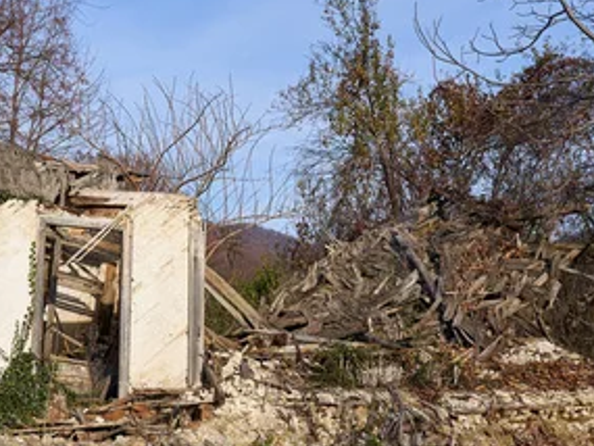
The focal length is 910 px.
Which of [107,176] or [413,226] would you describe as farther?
[413,226]

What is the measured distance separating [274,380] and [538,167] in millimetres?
6065

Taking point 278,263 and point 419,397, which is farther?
point 278,263

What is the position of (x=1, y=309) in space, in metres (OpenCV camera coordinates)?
(-3.36, 0.99, 10.16)

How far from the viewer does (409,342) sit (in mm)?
12121

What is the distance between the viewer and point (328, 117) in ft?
79.3

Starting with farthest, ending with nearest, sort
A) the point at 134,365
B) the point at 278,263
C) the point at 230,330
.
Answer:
the point at 278,263 > the point at 230,330 > the point at 134,365

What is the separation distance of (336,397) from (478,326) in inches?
121

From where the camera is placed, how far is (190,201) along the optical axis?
1113 centimetres

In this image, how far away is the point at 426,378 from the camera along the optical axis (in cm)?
1156

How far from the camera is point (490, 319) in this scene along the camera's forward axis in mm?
13282

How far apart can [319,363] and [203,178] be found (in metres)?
8.31

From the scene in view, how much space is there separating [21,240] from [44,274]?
1.71 feet

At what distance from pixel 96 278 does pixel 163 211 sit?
7.56 ft

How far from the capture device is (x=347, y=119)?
23.8 metres

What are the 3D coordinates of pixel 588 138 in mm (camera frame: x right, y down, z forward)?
(4182, -1223, 13621)

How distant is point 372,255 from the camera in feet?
46.2

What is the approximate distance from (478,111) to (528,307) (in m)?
8.15

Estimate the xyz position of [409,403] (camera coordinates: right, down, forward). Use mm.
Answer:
(1296, 2098, 10879)

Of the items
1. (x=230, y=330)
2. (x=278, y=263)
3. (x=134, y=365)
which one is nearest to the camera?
(x=134, y=365)

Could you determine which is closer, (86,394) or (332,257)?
(86,394)

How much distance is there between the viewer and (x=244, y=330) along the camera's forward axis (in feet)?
41.1

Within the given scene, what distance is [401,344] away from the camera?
1202cm
